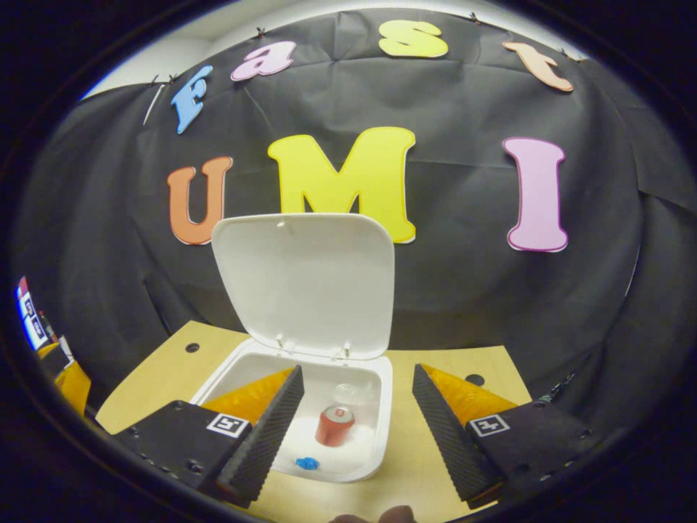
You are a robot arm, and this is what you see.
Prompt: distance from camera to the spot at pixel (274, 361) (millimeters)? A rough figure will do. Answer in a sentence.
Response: It's 252 mm away.

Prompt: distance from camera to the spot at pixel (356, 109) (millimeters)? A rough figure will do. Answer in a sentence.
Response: It's 451 mm away.

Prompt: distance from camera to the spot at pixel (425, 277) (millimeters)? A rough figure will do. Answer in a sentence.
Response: It's 517 mm away.

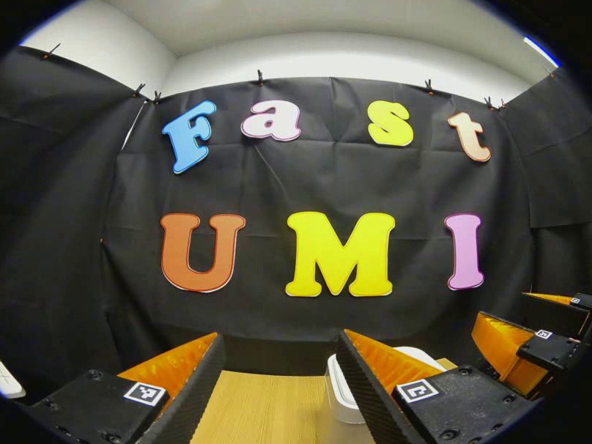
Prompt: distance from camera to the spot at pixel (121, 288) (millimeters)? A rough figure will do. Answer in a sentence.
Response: It's 564 mm away.

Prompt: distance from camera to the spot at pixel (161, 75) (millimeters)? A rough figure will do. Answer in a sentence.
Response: It's 772 mm away.

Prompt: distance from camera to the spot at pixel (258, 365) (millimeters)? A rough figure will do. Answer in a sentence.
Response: It's 586 mm away.

